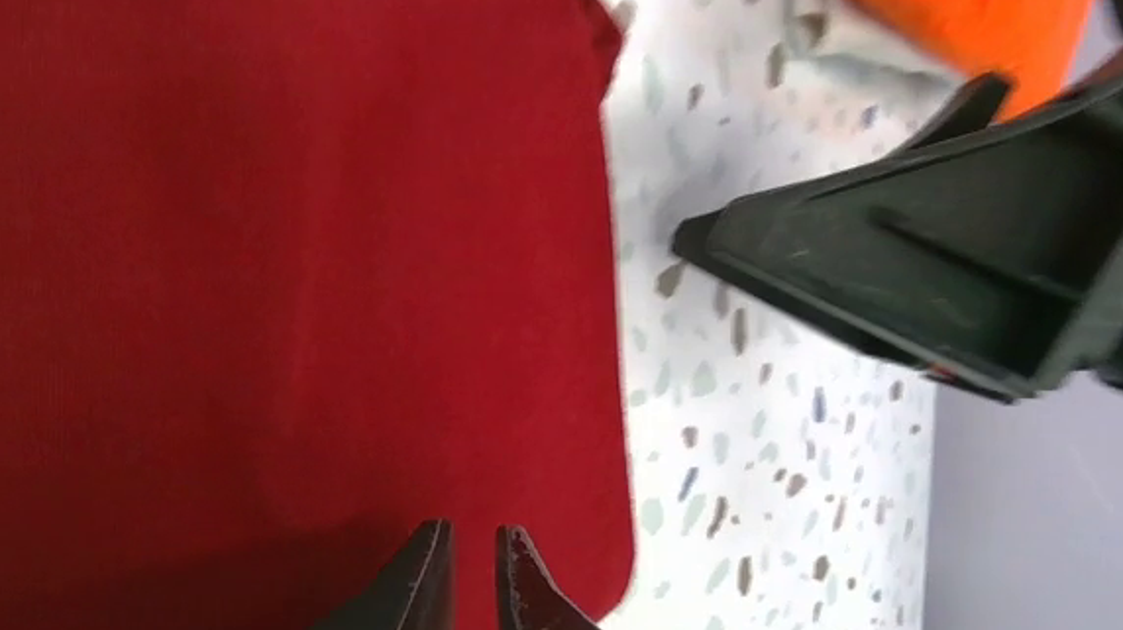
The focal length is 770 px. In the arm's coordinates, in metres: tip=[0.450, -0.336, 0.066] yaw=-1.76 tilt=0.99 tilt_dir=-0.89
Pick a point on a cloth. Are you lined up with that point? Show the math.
Cloth: at (242, 230)
Where the gripper would land if lowered vertically: (364, 503)
Error right in the image ≈ -0.026 m
Error up in the image ≈ 0.058 m
Image right, in the arm's axes = (cos(yaw), sin(yaw)) = (cos(-1.76), sin(-1.76)) = (-0.188, -0.982)
Image up, in the arm's axes = (-sin(yaw), cos(yaw)) = (0.982, -0.188)
Move = error right · image right + error up · image up = -0.026 · (-0.188, -0.982) + 0.058 · (0.982, -0.188) = (0.062, 0.015) m
Target = tip + move = (0.450, -0.336) + (0.062, 0.015) = (0.512, -0.321) m
Length of the move = √(0.062² + 0.015²) = 0.064 m
Lined up (within 0.02 m)? 0.064 ≥ 0.02, so no
